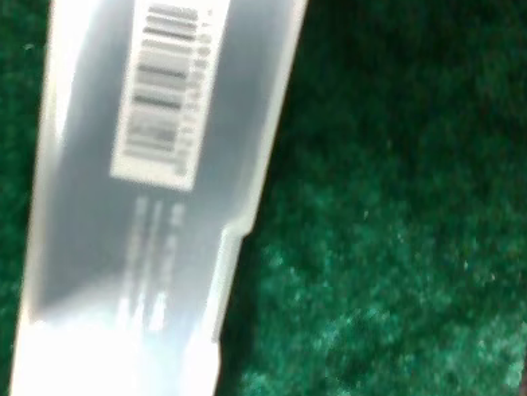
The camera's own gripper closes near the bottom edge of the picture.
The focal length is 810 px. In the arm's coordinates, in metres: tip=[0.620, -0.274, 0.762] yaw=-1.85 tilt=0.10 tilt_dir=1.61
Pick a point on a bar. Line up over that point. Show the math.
Bar: pixel (155, 191)
Where the gripper would land: (209, 319)
Gap right in the image ≈ -0.009 m
Gap up in the image ≈ 0.024 m
Image right, in the arm's axes = (cos(yaw), sin(yaw)) = (cos(-1.85), sin(-1.85)) = (-0.276, -0.961)
Image up, in the arm's axes = (-sin(yaw), cos(yaw)) = (0.961, -0.276)
Move = gap right × image right + gap up × image up = -0.009 × (-0.276, -0.961) + 0.024 × (0.961, -0.276) = (0.026, 0.002) m
Target = tip + move = (0.620, -0.274) + (0.026, 0.002) = (0.646, -0.272) m
Length of the move = √(0.026² + 0.002²) = 0.026 m
Lined up before moving (within 0.02 m)? 0.026 ≥ 0.02, so no
